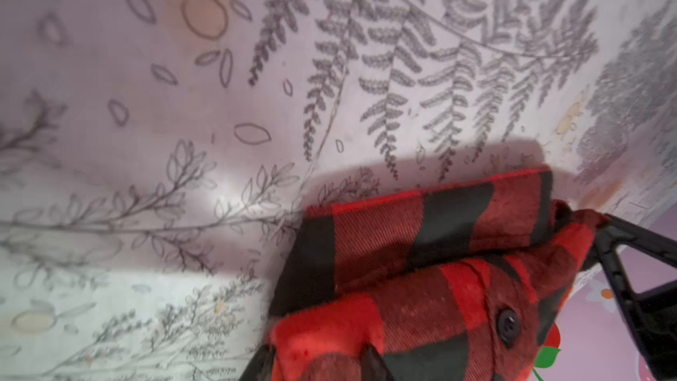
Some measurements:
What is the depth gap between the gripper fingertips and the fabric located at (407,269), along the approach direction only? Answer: Roughly 3.4 centimetres.
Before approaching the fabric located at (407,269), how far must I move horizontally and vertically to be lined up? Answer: 4.1 centimetres to the right, 0.9 centimetres up.
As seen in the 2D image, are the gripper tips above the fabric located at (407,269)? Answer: No.
